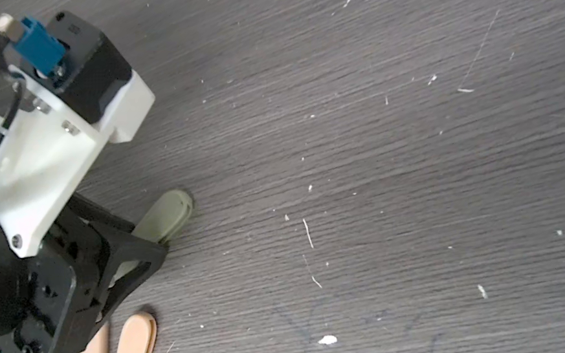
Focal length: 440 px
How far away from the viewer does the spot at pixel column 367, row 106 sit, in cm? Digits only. 25.5
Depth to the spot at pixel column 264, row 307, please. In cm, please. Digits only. 25.1
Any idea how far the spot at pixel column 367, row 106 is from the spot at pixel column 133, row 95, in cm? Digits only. 13.1
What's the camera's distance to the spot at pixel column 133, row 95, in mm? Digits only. 189
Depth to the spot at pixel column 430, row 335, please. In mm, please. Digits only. 215
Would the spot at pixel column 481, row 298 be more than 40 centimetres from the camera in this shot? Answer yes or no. No
